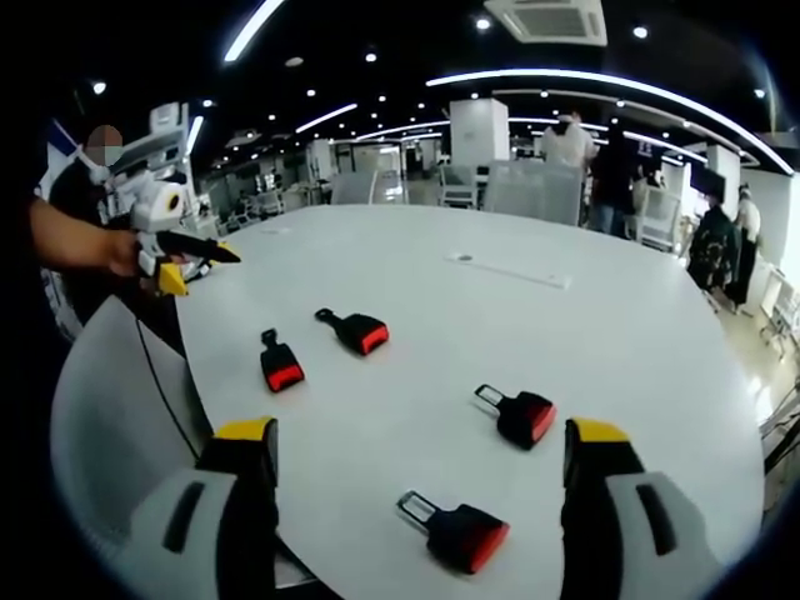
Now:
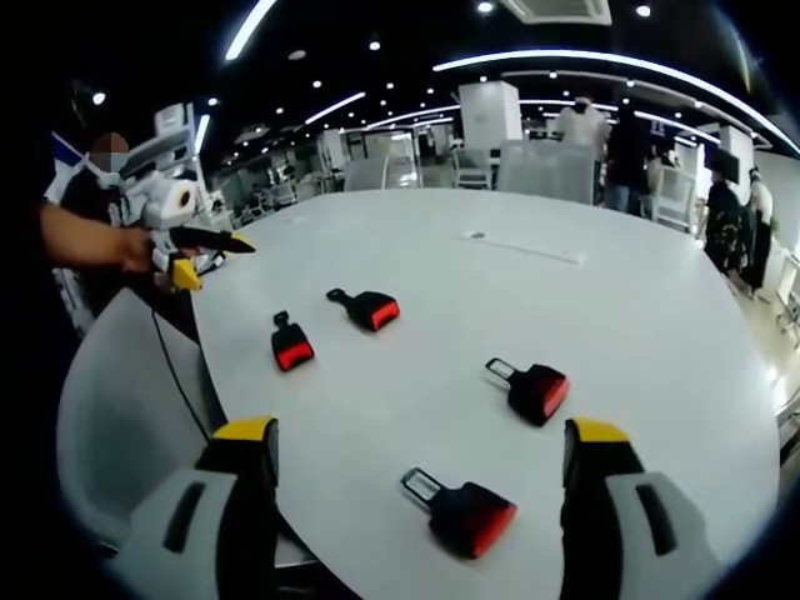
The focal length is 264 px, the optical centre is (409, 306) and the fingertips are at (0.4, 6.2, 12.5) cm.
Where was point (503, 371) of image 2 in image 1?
[492, 398]
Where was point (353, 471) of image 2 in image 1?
[349, 494]
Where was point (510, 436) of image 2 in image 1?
[500, 460]
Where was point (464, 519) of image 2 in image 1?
[460, 539]
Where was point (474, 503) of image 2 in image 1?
[468, 523]
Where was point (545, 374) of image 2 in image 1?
[533, 401]
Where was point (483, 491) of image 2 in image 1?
[476, 512]
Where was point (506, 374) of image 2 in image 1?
[495, 400]
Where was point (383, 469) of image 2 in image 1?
[378, 492]
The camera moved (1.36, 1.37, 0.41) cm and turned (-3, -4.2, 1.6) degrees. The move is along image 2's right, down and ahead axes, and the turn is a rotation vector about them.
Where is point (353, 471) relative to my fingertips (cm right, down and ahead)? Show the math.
In image 1: (349, 494)
Lens distortion: too large to triangulate
Depth by eye ~ 19.1 cm
Right of the camera ~ -4.8 cm
Down from the camera ~ 14.2 cm
From the fingertips = (right, down, depth) - fingertips = (-4.8, 14.2, 19.1) - (0.4, 6.2, 12.5) = (-5.2, 8.0, 6.6) cm
Is that point where the fingertips would close? no
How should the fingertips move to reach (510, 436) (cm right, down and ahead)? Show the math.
In image 1: (500, 460)
Lens distortion: too large to triangulate
Depth by eye ~ 19.9 cm
Right of the camera ~ 8.9 cm
Down from the camera ~ 11.4 cm
From the fingertips = (right, down, depth) - fingertips = (8.9, 11.4, 19.9) - (0.4, 6.2, 12.5) = (8.5, 5.2, 7.4) cm
Is that point where the fingertips would close? no
